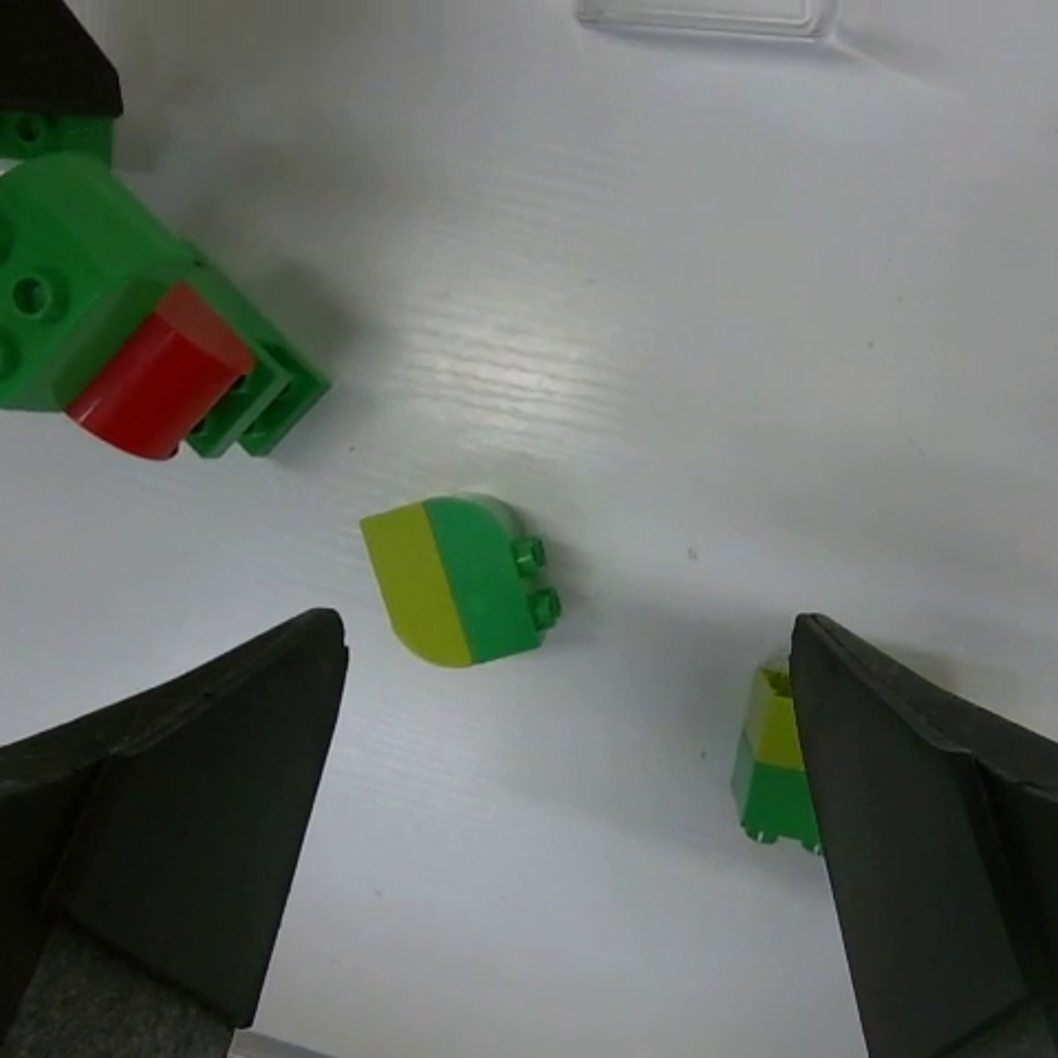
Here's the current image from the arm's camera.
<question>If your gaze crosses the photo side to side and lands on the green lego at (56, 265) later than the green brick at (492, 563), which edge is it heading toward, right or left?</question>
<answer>left</answer>
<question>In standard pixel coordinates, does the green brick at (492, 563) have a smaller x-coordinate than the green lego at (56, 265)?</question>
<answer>no</answer>
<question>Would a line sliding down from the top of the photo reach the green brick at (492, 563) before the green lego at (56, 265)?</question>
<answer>no</answer>
